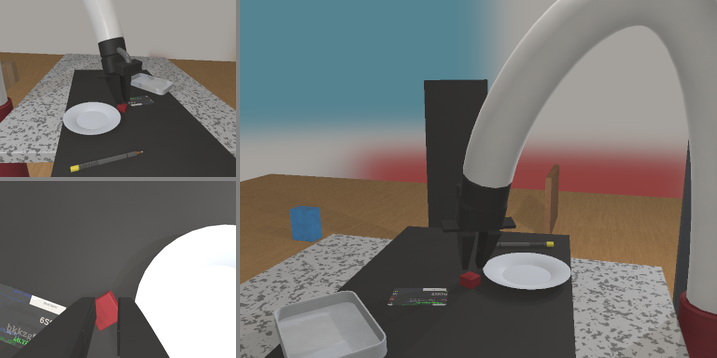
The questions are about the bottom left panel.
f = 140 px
The lateral offset of the card located at (24,315) from the gripper fingertips is nine centimetres left.
The lateral offset of the plate located at (193,294) from the gripper fingertips is seven centimetres right.
The along-axis distance from the fingertips to the plate located at (193,294) works out to two centimetres.
Centering the claw on the block located at (106,310) means moving it zero centimetres left and one centimetre down.
The gripper's remaining advance to be level with the block located at (106,310) is one centimetre.
The card located at (24,315) sits fourteen centimetres from the camera.
